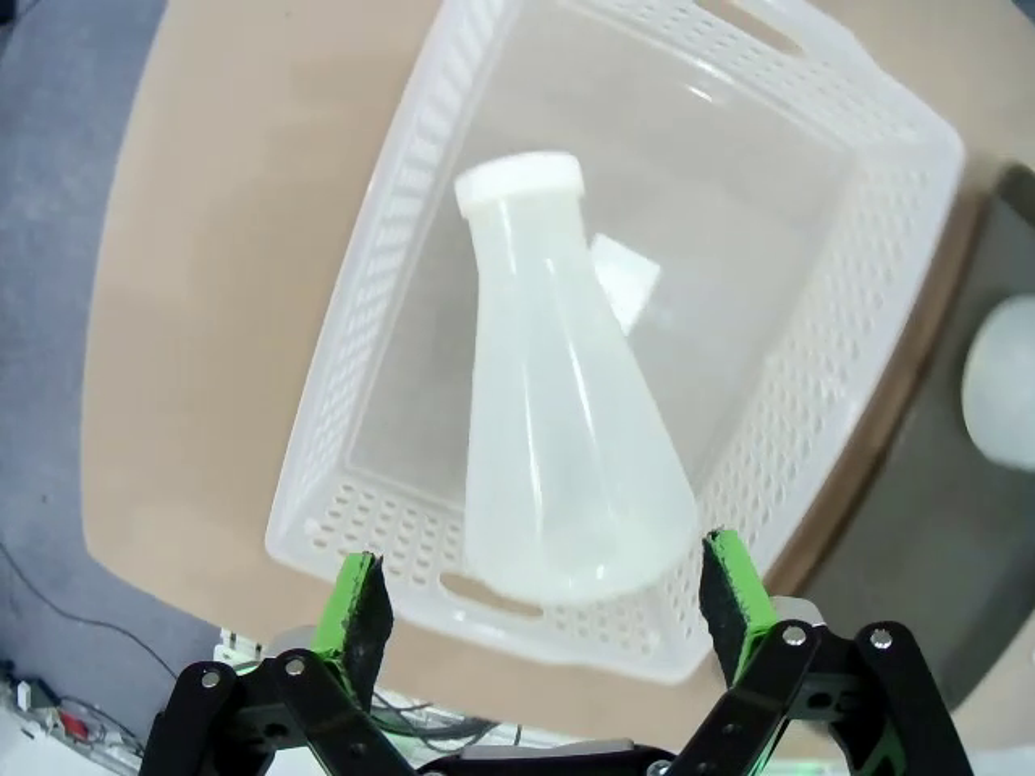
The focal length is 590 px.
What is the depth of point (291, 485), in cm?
22.9
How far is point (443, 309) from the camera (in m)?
0.278
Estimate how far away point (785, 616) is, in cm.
10.4
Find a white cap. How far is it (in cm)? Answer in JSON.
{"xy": [540, 170], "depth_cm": 20.8}
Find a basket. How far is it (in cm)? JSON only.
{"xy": [785, 181], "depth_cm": 25.7}
